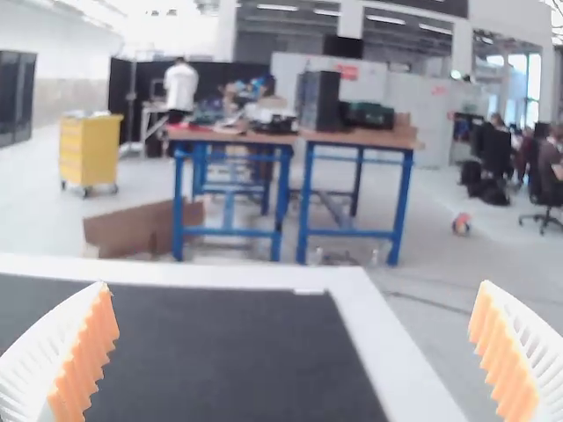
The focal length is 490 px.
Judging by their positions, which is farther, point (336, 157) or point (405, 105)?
point (405, 105)

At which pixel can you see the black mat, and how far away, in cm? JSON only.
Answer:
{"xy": [220, 352], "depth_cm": 76.9}

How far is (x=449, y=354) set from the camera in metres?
2.40

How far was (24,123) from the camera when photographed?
6355 millimetres

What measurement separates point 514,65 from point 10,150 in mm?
8427

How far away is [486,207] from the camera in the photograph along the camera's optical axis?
6100 mm

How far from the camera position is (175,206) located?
3.21 metres

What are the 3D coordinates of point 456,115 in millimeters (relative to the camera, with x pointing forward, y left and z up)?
(7148, -2687, 1688)

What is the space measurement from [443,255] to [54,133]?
6.13 meters

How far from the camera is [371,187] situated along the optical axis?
6.05 metres

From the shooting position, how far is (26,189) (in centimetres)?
477.3

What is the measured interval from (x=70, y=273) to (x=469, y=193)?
6.55m

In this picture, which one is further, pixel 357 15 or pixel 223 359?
pixel 357 15

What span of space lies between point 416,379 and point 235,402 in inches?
11.83

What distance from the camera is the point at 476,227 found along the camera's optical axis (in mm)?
5035

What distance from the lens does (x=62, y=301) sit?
0.87 meters

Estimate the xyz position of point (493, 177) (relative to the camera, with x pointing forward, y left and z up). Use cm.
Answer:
(656.7, -302.5, 65.6)
